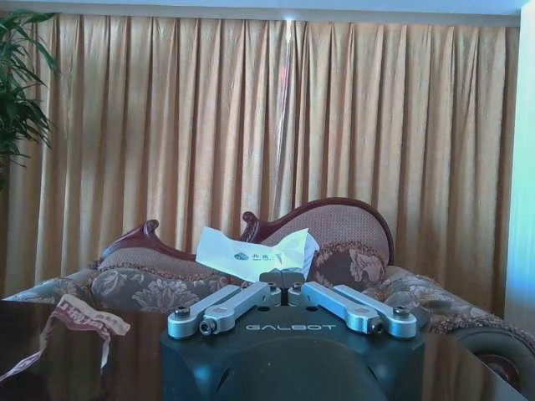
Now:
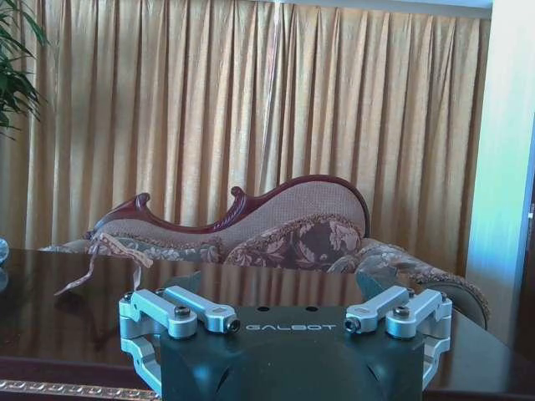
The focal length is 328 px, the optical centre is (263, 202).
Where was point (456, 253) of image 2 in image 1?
[492, 280]
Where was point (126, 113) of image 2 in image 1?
[137, 137]
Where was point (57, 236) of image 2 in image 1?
[66, 264]
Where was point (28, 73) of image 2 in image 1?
[40, 101]
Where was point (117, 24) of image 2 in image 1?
[128, 49]
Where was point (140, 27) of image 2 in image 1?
[150, 51]
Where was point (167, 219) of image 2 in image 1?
[177, 246]
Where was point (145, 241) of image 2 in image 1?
[152, 271]
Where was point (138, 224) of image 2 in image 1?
[145, 253]
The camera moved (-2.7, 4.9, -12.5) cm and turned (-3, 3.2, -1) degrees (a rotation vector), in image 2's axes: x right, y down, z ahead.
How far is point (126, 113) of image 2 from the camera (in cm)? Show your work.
Match in image 1: (137, 137)
Lens distortion: small
Corrected for the turn = (137, 137) rotated by (3, -3.2, 1) degrees = (115, 115)
Disparity in x = 115 - 126 = -11 px
Pixels from centre = 115 - 263 = -148 px
Depth = (focal length · move right - pixels from centre · move ahead) / disparity = (328 · (-2.7) - (-148) · (-12.5)) / (-11) = (-885.6 - 1850) / (-11) = -2735.6 / (-11) = 248.7 cm
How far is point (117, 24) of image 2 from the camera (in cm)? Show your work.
Match in image 1: (128, 49)
Lens distortion: small
Corrected for the turn = (128, 49) rotated by (3, -3.2, 1) degrees = (105, 21)
Disparity in x = 105 - 117 = -12 px
Pixels from centre = 105 - 263 = -158 px
Depth = (focal length · move right - pixels from centre · move ahead) / disparity = (328 · (-2.7) - (-158) · (-12.5)) / (-12) = (-885.6 - 1975) / (-12) = -2860.6 / (-12) = 238.4 cm
